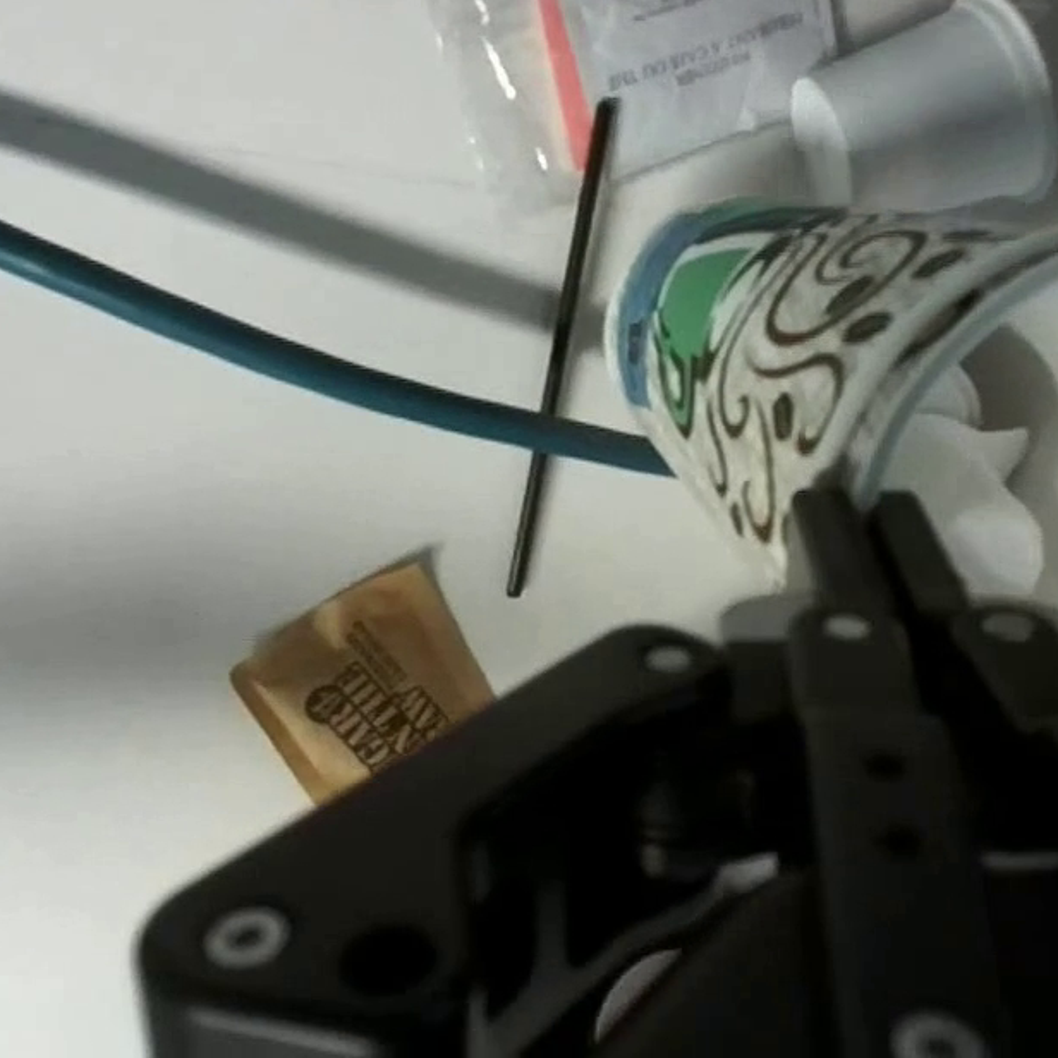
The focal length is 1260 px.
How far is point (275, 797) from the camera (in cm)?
30.3
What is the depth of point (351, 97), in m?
0.264
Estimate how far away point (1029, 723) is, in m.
0.108
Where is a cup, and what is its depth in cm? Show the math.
Pixel: (923, 119)
Edge pixels: (807, 164), (1047, 76)
Apparent span = √((1047 − 807)² + (164 − 76)²) = 256 px
Actual span ≈ 5.3 cm
Depth = focal length × actual span ÷ apparent span = 1260 × 5.3 ÷ 256 = 26.1 cm
